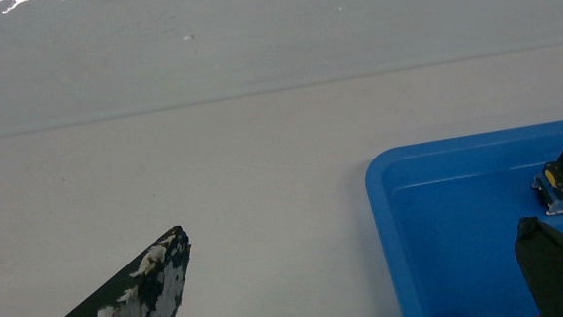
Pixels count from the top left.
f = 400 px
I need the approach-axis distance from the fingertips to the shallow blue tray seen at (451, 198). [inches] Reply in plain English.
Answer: The shallow blue tray seen at (451, 198) is 7.8 inches ahead.
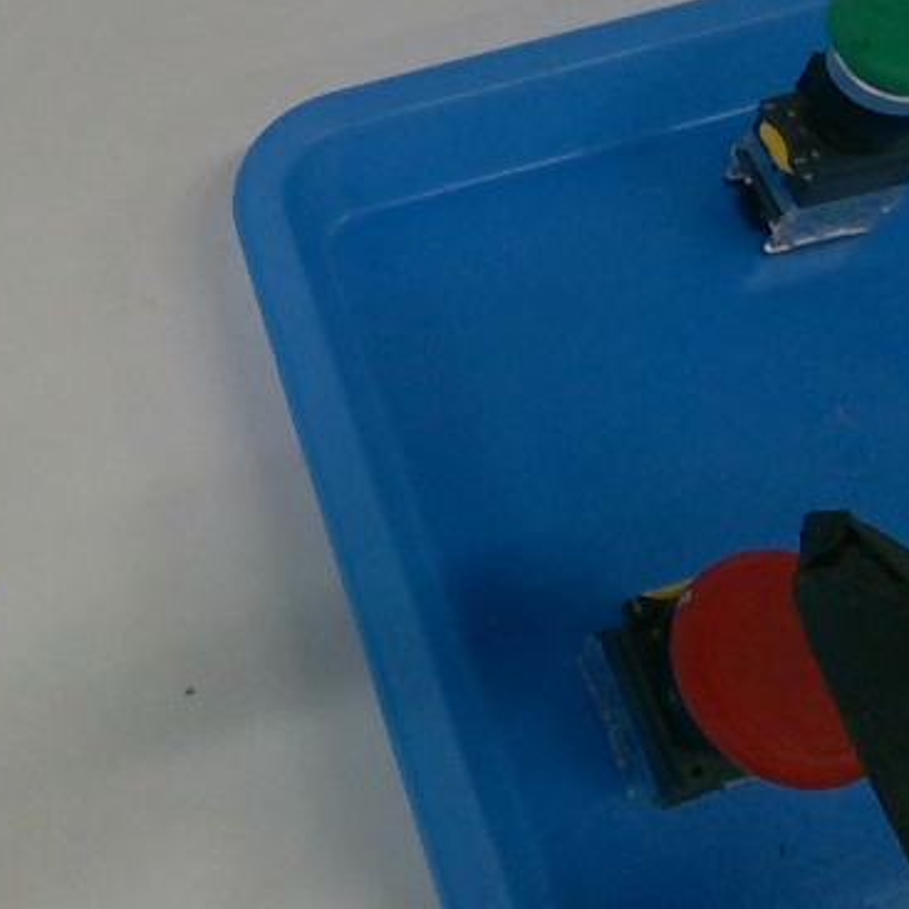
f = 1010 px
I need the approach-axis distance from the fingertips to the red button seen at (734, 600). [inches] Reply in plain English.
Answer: The red button seen at (734, 600) is 2.0 inches ahead.
